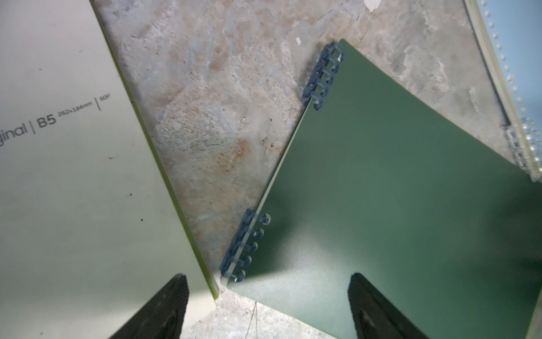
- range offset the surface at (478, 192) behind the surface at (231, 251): 3.3 centimetres
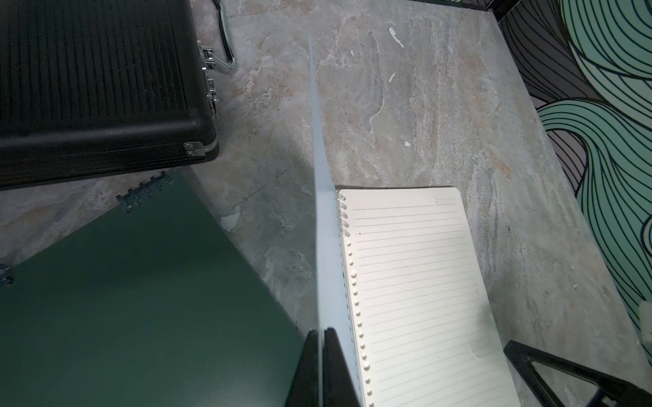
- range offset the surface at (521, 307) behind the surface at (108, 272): 10.9 centimetres
